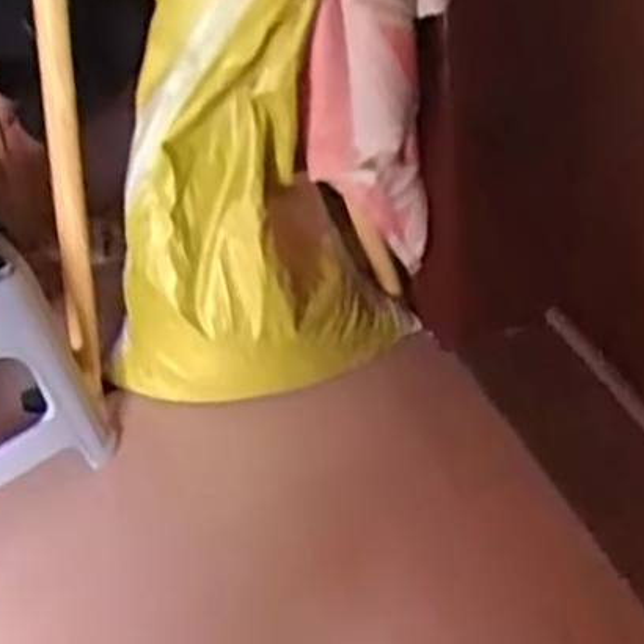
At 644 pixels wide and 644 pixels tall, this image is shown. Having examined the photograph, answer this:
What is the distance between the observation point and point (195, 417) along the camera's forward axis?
1568 millimetres

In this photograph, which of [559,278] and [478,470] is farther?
[559,278]

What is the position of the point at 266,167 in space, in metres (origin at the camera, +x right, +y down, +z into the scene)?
(-0.069, -0.190, 1.390)

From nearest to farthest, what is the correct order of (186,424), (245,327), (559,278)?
(245,327) → (186,424) → (559,278)

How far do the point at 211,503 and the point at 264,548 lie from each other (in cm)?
10.1

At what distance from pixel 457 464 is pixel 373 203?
0.362m

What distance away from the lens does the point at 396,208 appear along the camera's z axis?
1.404m

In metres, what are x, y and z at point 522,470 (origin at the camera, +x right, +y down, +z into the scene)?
(0.259, 0.192, 1.464)

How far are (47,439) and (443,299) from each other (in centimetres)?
62.8

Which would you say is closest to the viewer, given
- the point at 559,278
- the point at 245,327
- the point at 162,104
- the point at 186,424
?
the point at 162,104

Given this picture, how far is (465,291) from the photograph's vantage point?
66.98 inches

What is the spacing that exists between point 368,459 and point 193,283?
369 millimetres

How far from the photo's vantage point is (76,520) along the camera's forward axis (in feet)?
5.489

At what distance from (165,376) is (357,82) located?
0.495m

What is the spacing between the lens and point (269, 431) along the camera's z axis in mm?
1556

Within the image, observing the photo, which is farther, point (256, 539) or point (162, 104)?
point (256, 539)

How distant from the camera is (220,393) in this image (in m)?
1.522

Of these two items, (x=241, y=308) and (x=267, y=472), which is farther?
(x=267, y=472)

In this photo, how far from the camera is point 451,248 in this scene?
1.628m

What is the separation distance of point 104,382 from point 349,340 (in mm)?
347

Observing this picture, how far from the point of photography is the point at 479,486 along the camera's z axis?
4.904 feet

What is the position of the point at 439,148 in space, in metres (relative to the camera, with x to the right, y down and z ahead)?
(0.145, -0.216, 1.410)

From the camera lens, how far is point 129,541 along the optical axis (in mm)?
1671
